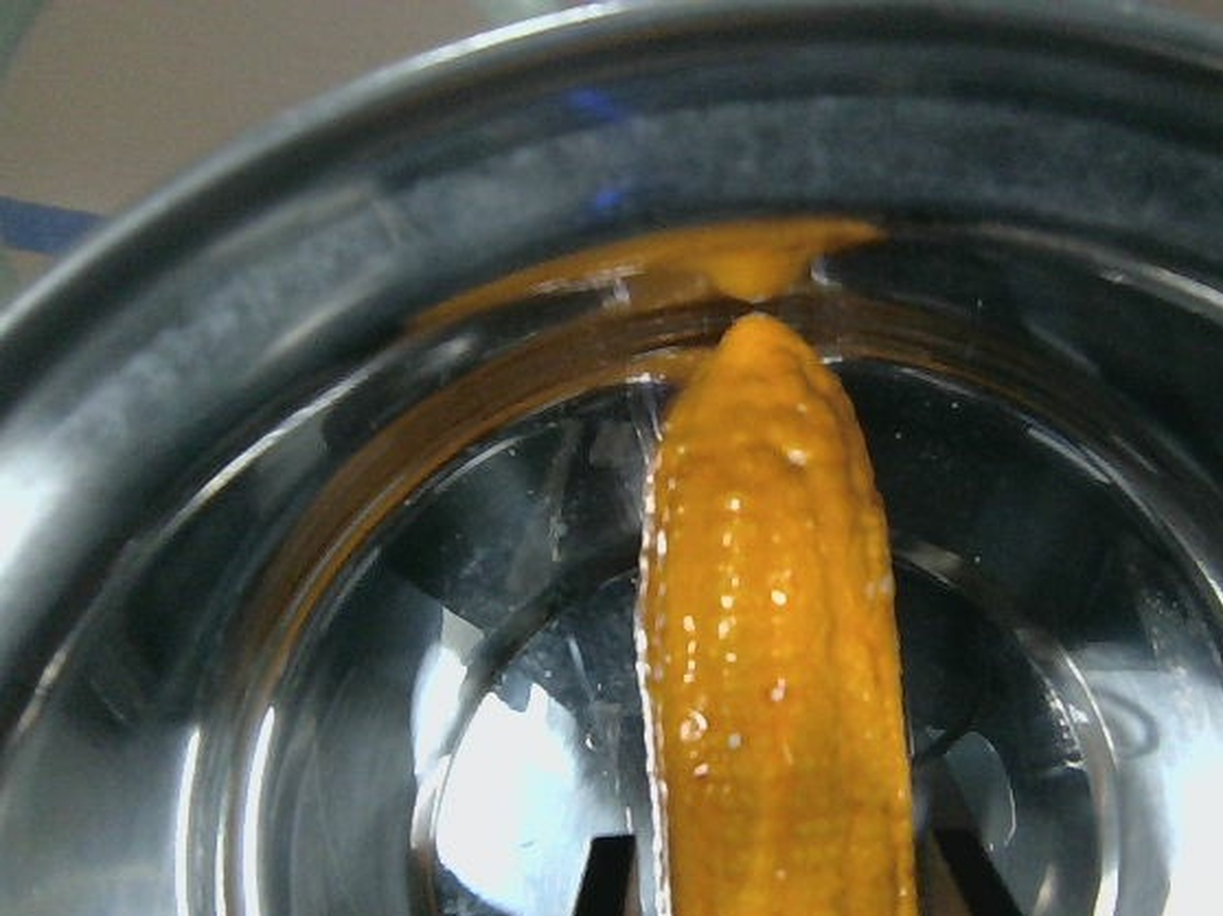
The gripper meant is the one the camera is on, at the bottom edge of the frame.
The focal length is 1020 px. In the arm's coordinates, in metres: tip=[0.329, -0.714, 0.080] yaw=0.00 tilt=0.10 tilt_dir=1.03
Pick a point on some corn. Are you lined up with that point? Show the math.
Corn: pixel (768, 623)
Where the gripper would land: (781, 895)
Offset right in the image ≈ -0.002 m
Offset up in the image ≈ 0.044 m
Image right, in the arm's axes = (cos(yaw), sin(yaw)) = (cos(0.00), sin(0.00)) = (1.000, 0.000)
Image up, in the arm's axes = (-sin(yaw), cos(yaw)) = (0.000, 1.000)
Move = offset right × image right + offset up × image up = -0.002 × (1.000, 0.000) + 0.044 × (0.000, 1.000) = (-0.002, 0.044) m
Target = tip + move = (0.329, -0.714) + (-0.002, 0.044) = (0.327, -0.670) m
Length of the move = √((-0.002)² + 0.044²) = 0.044 m
Lined up (within 0.02 m)? 0.044 ≥ 0.02, so no
